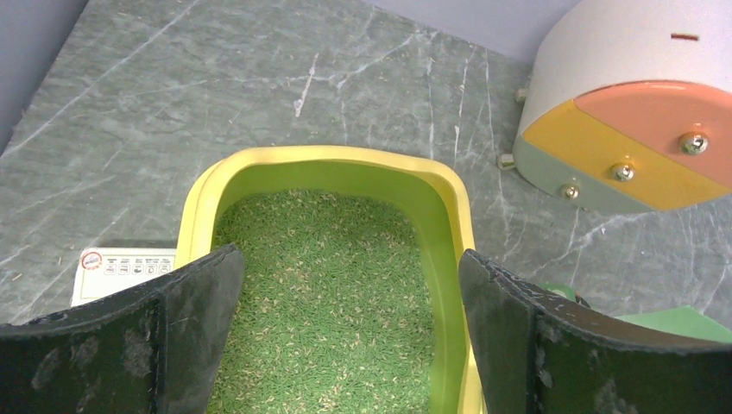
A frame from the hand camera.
Centering the tool tip on the litter box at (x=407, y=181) calls for a sideways translation of 4.8 cm to the right.
Relative to the camera, the litter box sits at a depth of 37.9 cm.
